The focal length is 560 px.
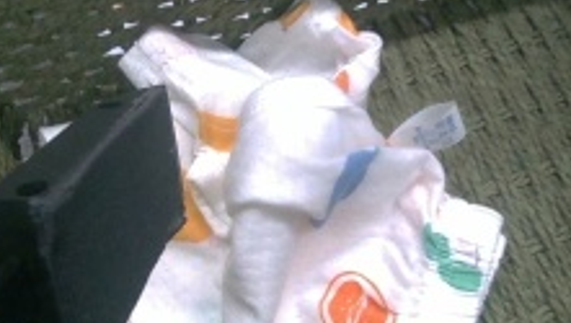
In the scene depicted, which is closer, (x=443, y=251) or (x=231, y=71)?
(x=443, y=251)

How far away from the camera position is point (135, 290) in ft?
0.309

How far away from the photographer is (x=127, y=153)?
92 mm

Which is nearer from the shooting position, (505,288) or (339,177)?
(339,177)

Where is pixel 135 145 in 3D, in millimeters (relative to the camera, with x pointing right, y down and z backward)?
(-24, -2, -94)

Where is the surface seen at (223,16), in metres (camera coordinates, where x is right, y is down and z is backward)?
(-0.023, -0.056, -0.222)

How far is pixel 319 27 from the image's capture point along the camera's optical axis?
0.215m

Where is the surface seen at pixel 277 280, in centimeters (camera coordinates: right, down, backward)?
(-0.2, 3.2, -15.3)

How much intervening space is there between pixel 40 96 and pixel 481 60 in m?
0.181

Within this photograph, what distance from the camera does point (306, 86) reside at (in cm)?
16.2

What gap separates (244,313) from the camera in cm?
15.3

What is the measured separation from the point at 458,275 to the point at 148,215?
0.371 ft

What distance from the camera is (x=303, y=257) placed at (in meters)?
0.192

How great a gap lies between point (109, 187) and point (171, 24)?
144mm

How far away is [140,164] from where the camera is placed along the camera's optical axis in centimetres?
9.6

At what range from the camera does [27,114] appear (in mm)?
236

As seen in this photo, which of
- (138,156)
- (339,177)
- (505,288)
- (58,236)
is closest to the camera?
(58,236)

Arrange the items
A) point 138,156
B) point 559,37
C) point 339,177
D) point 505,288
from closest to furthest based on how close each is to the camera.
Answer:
point 138,156 → point 339,177 → point 505,288 → point 559,37

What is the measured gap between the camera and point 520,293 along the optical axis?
7.76 inches

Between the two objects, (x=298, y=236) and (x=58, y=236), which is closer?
(x=58, y=236)

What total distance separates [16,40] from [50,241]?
0.152 meters

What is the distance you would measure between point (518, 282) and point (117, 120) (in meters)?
0.163

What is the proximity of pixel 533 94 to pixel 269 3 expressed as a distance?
0.115 metres
